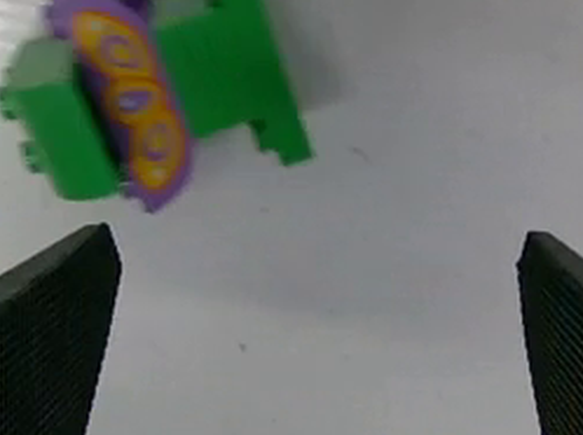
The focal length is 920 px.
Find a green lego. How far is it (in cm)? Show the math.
Location: (43, 94)
Endpoints: (22, 46), (82, 201)
Span in the image = √((82 − 22)² + (201 − 46)²) = 166 px
Real span ≈ 4.2 cm
Distance from the camera = focal length × real span / span in the image = 920 × 4.2 / 166 = 23.3 cm
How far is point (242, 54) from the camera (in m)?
0.233
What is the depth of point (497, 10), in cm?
27.5
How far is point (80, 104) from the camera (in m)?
0.219
